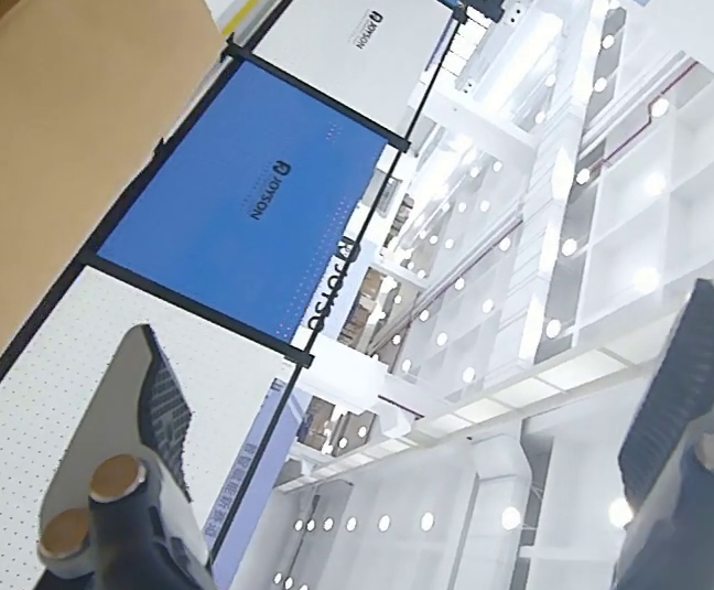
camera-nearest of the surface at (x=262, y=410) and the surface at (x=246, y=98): The surface at (x=262, y=410).
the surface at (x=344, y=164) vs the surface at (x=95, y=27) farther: The surface at (x=344, y=164).
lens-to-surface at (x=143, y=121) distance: 0.40 m.
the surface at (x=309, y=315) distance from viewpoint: 2.51 m.
